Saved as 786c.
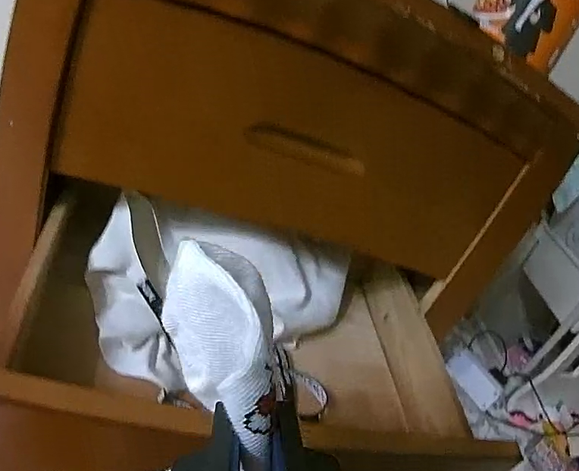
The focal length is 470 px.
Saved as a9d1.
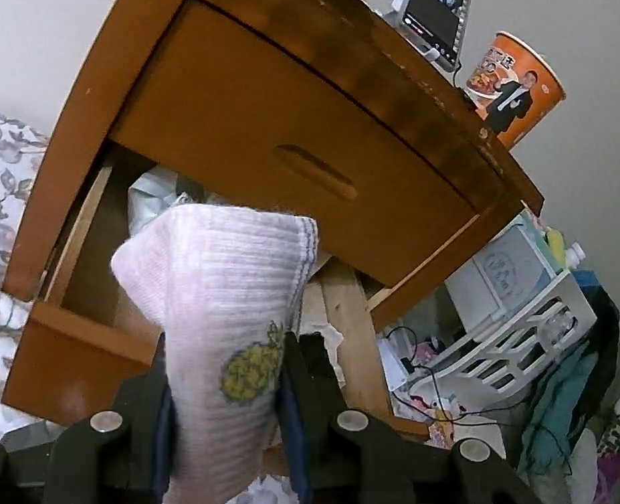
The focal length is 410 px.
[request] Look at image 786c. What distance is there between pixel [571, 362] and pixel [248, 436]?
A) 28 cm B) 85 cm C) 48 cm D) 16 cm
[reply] B) 85 cm
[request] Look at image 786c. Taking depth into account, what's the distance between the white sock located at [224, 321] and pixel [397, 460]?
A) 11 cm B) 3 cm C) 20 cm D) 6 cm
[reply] C) 20 cm
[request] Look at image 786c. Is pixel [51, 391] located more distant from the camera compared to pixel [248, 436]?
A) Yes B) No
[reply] A) Yes
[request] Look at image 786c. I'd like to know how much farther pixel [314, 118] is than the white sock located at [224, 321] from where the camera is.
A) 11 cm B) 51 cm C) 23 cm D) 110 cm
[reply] C) 23 cm
